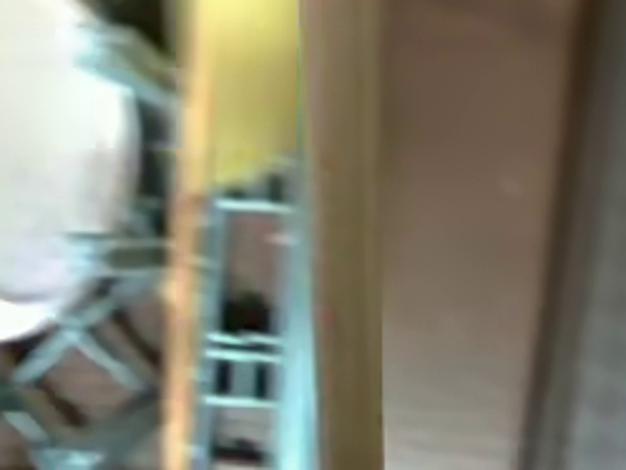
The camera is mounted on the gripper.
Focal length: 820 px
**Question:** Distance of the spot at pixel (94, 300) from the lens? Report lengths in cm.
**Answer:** 29 centimeters.

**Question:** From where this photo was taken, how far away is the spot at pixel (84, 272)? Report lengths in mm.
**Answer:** 228 millimeters.

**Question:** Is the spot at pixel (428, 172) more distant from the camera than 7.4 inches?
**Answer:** Yes.

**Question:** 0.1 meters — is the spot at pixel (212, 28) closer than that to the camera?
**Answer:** No.

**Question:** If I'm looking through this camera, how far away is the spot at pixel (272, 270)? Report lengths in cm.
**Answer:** 29 centimeters.

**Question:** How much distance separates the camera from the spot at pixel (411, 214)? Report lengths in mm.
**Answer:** 289 millimeters.

